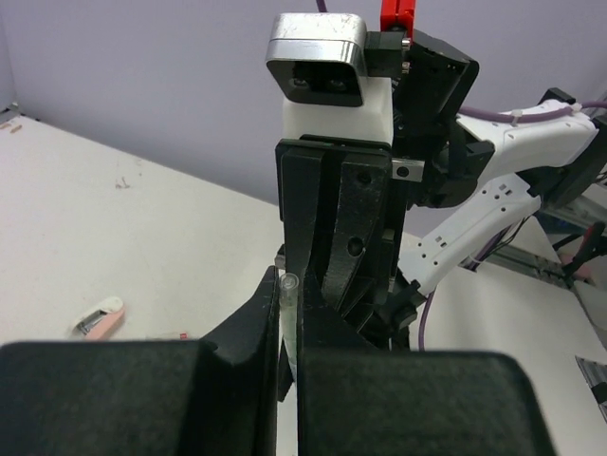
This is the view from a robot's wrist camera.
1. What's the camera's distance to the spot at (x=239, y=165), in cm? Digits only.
78.7
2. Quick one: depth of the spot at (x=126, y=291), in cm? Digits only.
53.0
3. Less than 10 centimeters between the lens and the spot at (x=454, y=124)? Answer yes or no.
no
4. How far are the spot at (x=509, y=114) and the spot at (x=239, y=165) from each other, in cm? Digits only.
55.3
